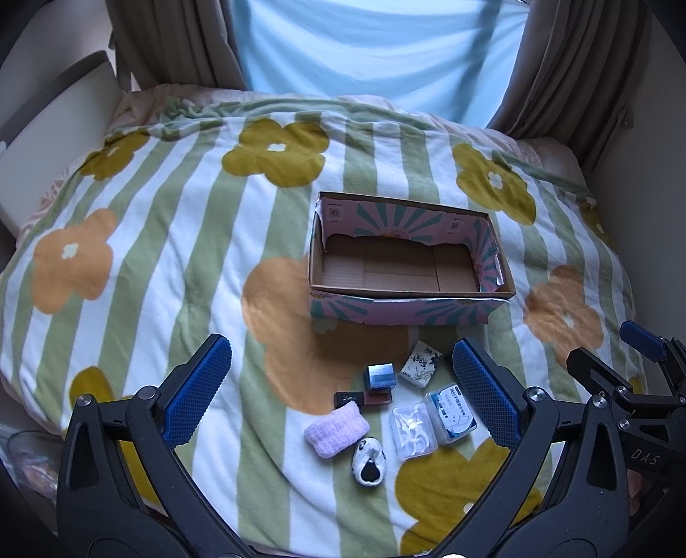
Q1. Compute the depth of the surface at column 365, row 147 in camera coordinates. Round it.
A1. Roughly 64 cm.

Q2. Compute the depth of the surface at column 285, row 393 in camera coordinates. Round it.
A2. Roughly 37 cm.

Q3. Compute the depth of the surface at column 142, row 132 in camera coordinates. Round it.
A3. Roughly 61 cm.

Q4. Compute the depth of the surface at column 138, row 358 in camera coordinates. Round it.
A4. Roughly 35 cm.

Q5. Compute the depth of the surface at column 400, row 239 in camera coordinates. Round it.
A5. Roughly 52 cm.

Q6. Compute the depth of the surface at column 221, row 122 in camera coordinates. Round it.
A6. Roughly 63 cm.

